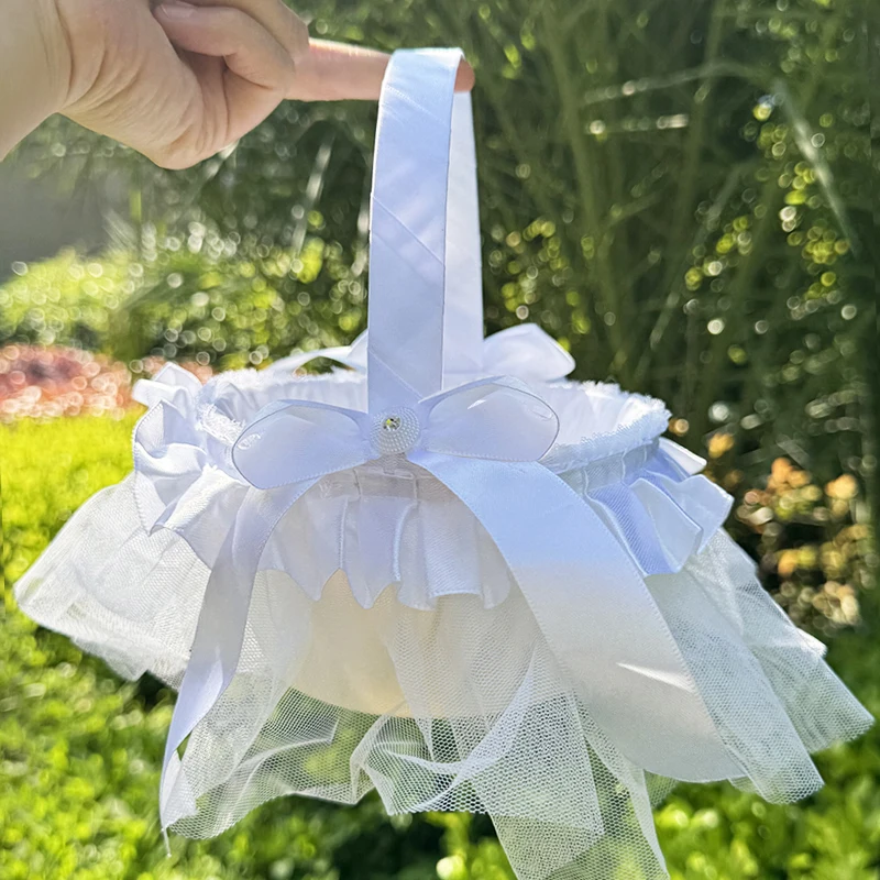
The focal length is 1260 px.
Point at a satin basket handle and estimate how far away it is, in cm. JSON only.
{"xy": [424, 231], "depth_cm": 41.0}
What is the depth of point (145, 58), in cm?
48.0
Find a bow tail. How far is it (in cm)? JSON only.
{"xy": [222, 627], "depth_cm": 42.5}
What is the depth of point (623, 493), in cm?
44.9
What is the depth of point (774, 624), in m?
0.50
